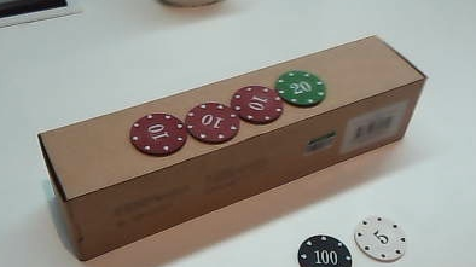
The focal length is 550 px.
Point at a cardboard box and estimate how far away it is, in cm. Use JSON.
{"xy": [120, 195], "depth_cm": 35.6}
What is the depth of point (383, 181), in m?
0.453
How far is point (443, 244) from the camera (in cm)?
41.7
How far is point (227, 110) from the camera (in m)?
0.398
